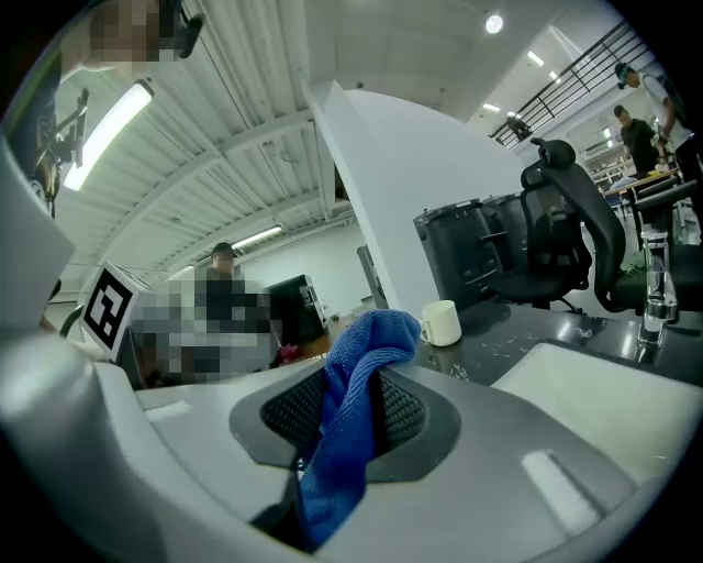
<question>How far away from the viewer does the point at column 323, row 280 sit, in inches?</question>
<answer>167.4 inches</answer>
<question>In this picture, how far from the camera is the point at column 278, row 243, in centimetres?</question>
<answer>395.7 centimetres</answer>
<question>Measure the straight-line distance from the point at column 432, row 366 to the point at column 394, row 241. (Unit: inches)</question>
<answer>25.6 inches</answer>
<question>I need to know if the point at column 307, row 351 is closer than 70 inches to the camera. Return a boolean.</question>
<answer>true</answer>
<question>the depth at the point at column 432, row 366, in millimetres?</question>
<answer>314 millimetres</answer>
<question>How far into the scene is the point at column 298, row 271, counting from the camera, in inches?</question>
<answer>165.0 inches</answer>
